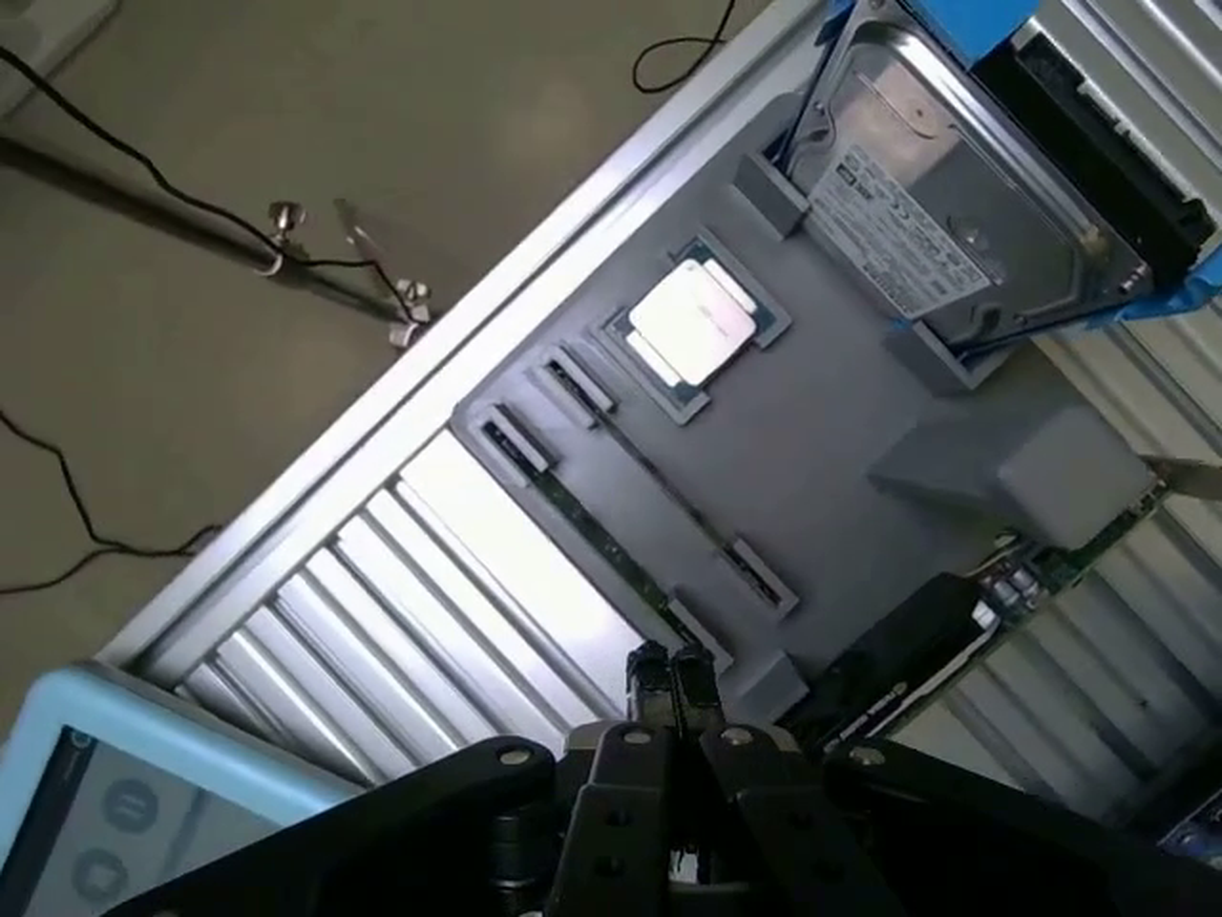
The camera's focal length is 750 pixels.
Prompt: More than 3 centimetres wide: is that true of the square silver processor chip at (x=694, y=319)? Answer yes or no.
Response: yes

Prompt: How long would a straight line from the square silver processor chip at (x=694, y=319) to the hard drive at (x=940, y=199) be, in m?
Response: Just about 0.114 metres.

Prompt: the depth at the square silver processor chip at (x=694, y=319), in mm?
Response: Looks like 308 millimetres.

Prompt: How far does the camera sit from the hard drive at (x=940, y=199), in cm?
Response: Maybe 21.1 centimetres.

